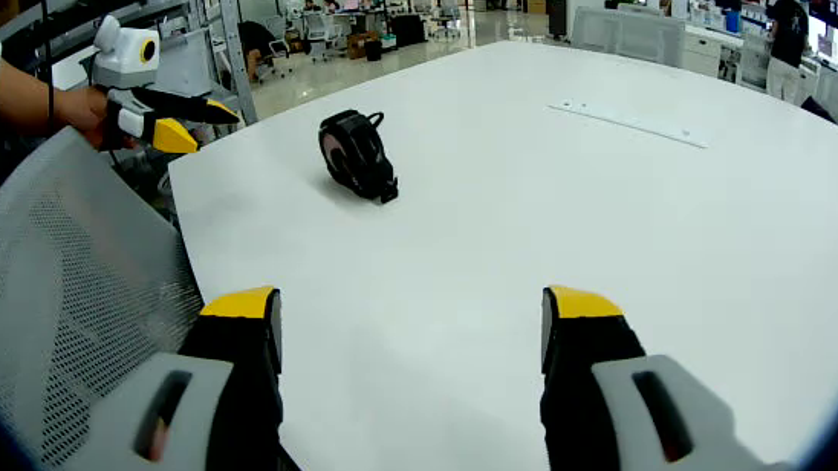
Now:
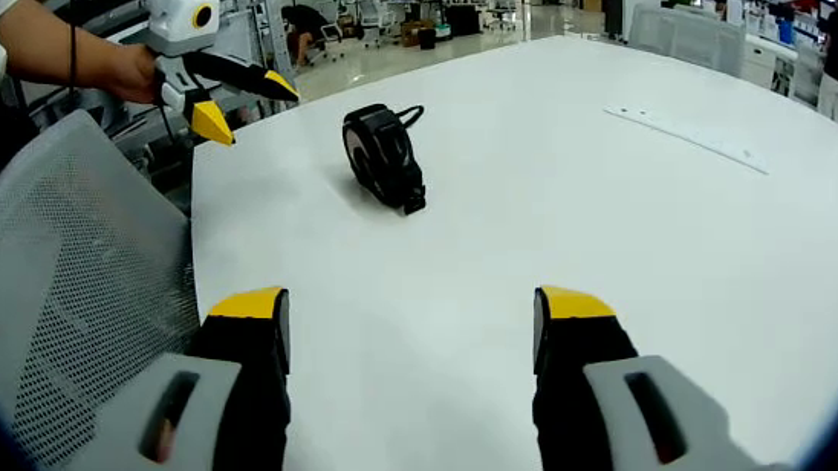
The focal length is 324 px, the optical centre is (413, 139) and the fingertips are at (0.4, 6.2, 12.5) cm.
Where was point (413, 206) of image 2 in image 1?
[387, 195]
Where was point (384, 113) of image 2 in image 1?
[357, 118]
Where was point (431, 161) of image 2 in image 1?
[398, 159]
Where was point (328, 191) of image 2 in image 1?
[306, 191]
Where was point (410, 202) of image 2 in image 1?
[385, 193]
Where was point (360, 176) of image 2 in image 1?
[336, 175]
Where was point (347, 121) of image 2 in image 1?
[324, 126]
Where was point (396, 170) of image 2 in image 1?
[372, 166]
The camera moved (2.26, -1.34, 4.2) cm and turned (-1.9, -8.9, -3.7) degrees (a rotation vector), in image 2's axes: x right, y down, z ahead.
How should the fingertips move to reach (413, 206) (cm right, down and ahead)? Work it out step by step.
Match in image 1: (387, 195)
Lens distortion: small
Corrected for the turn = (387, 195) rotated by (1.9, 8.9, 3.7) degrees = (434, 184)
Parallax in y = 184 - 206 = -22 px
Pixels from centre = 184 - 139 = 45 px
Depth = (focal length × move down - pixels from centre × move ahead) / parallax = (324 × (-1.34) - 45 × 4.2) / (-22) = (-434.16 - 189) / (-22) = -623.16 / (-22) = 28.3 cm
Right of the camera = (x - centre x) × depth / focal length = (413 - 413) × 28.3 / 324 = 0.0 cm
Down from the camera = (y - centre y) × depth / focal length = (206 - 139) × 28.3 / 324 = 5.9 cm
From the fingertips = (right, down, depth) - fingertips = (0.0, 5.9, 28.3) - (0.4, 6.2, 12.5) = (-0.4, -0.3, 15.8) cm
Between the fingers? no
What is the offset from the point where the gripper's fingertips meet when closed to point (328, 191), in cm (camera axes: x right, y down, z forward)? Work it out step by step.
Match in image 1: (306, 191)
Lens distortion: too large to triangulate
Depth ≈ 33.9 cm
Right of the camera ≈ -9.2 cm
Down from the camera ≈ 5.7 cm
From the fingertips = (right, down, depth) - fingertips = (-9.2, 5.7, 33.9) - (0.4, 6.2, 12.5) = (-9.6, -0.5, 21.4) cm
Between the fingers? no
